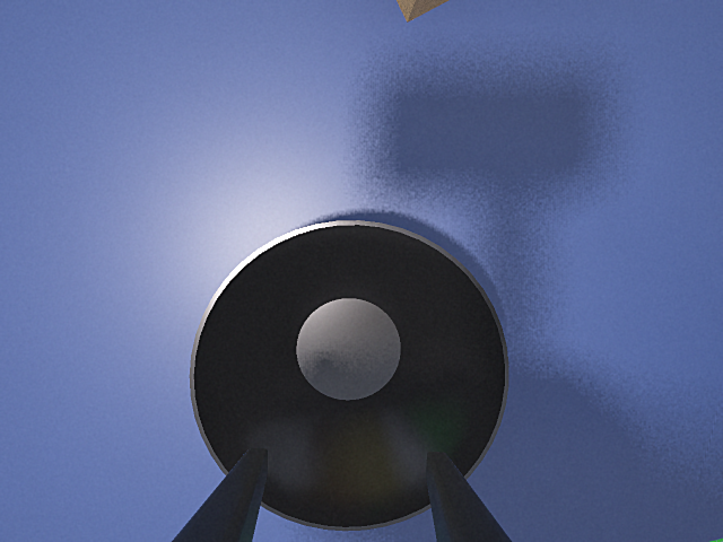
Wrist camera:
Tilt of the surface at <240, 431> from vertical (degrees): 35
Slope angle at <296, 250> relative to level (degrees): 57
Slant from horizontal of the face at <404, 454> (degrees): 52
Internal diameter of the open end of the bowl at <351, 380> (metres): 0.112
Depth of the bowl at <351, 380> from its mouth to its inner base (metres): 0.043
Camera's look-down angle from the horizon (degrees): 83
